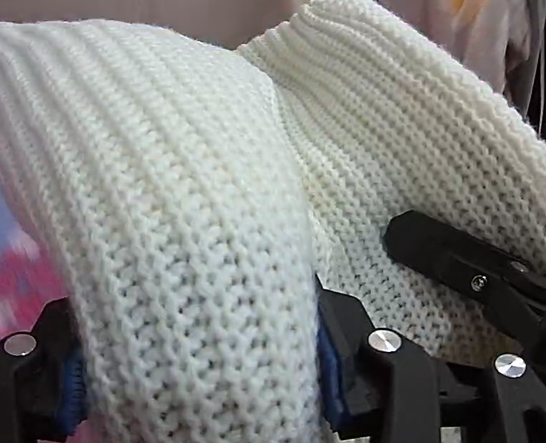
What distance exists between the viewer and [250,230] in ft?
0.288

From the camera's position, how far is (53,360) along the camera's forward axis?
7.7 cm

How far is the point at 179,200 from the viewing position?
84mm

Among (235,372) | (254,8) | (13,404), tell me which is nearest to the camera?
(13,404)

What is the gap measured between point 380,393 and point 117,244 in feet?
0.190

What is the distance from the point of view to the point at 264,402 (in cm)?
8.0

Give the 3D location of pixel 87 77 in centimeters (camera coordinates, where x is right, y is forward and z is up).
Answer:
(-4.4, 9.5, 3.4)

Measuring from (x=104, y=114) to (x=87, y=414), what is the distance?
0.066 meters

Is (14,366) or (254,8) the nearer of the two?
(14,366)

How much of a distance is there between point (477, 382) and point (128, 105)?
96 millimetres

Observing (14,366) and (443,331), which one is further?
(443,331)

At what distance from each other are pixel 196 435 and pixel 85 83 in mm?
82

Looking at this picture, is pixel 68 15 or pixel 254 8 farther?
pixel 254 8

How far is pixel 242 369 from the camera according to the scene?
0.263ft

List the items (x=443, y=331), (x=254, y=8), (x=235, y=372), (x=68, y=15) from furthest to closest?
1. (x=254, y=8)
2. (x=68, y=15)
3. (x=443, y=331)
4. (x=235, y=372)

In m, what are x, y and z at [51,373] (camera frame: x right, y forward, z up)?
(-0.041, 0.074, -0.032)

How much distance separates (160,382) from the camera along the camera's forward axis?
77 mm

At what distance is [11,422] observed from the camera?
5.5 cm

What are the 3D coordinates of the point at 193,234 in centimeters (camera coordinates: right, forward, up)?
(-1.5, 8.3, -0.3)

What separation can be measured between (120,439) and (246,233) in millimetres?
50

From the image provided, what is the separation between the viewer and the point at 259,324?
0.084 m

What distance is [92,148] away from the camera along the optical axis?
0.085 meters
